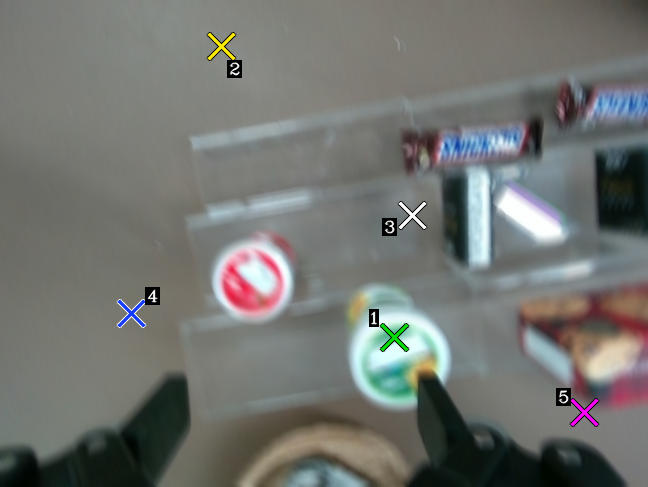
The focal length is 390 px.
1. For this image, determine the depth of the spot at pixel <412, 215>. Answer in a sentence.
It's 44 centimeters away.
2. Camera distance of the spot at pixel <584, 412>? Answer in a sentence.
I'd estimate 48 centimeters.
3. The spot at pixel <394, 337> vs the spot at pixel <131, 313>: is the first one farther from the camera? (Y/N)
N.
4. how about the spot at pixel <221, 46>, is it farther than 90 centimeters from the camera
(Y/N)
N.
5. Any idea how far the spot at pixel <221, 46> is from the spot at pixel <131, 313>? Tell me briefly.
Around 32 centimeters, point to point.
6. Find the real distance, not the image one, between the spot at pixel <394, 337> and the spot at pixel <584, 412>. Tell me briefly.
Roughly 41 centimeters in a straight line.
